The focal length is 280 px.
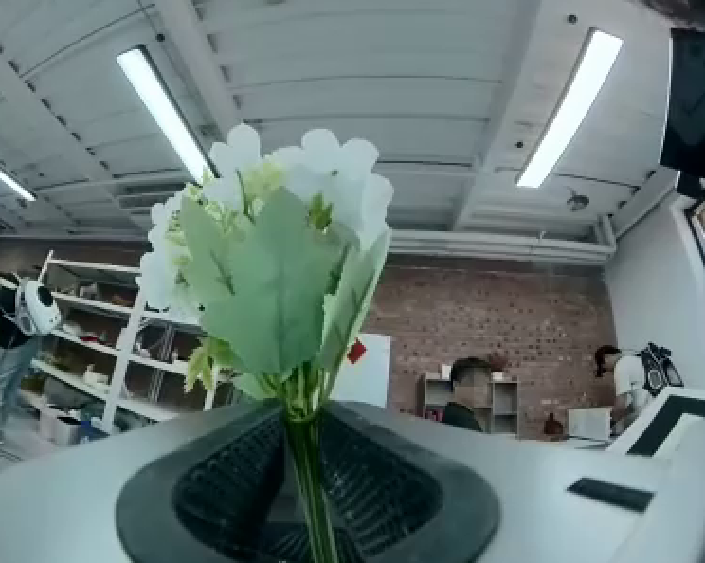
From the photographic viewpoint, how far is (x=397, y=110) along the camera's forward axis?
1.830 meters

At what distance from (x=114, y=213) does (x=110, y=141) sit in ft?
5.109

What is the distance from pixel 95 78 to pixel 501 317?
13.879ft

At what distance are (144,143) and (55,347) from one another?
2.754 meters

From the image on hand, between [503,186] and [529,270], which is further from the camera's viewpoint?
[529,270]

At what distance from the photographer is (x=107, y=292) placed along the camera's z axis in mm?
2656

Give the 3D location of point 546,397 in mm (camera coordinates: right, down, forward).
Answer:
(1884, 1111, 2507)

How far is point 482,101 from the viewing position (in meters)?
1.689

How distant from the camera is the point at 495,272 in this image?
9.793 feet

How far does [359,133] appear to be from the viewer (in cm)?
204.6

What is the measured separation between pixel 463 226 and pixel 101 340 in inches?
153.82

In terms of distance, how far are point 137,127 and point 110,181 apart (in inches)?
37.13

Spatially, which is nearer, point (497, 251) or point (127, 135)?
point (127, 135)

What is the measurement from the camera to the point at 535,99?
1596 millimetres

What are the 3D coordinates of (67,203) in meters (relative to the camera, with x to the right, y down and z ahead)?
(-4.194, -1.112, 2.876)

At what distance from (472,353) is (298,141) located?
97.06 inches

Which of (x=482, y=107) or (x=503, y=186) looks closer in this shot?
(x=482, y=107)

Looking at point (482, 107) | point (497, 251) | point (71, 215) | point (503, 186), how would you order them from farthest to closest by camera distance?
1. point (71, 215)
2. point (497, 251)
3. point (503, 186)
4. point (482, 107)

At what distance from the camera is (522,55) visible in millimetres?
1232

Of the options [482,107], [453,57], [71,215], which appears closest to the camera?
[453,57]

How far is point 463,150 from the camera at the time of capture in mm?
2129

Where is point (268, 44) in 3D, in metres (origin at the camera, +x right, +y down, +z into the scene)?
(-0.458, -1.446, 1.356)

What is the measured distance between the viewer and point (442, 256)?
305.8cm
